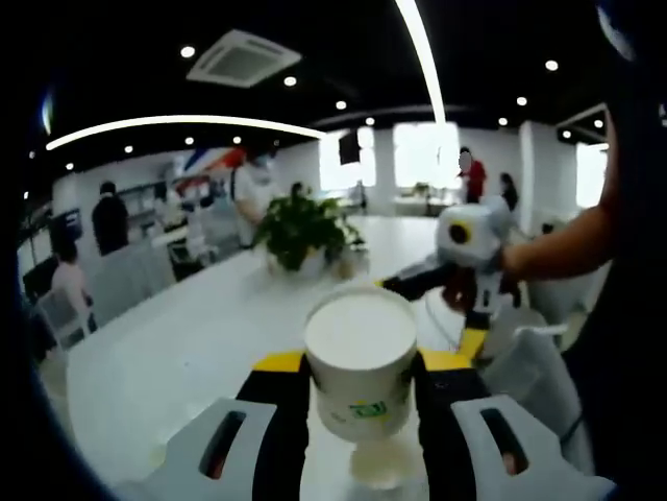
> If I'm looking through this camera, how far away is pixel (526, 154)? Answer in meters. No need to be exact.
3.24
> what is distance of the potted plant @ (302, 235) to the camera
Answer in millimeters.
712
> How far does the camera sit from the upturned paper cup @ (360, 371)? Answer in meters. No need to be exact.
0.08
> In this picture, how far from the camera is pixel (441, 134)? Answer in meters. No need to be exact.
4.23
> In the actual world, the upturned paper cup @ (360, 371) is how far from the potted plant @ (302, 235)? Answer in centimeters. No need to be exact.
67
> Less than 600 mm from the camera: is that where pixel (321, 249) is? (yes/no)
No
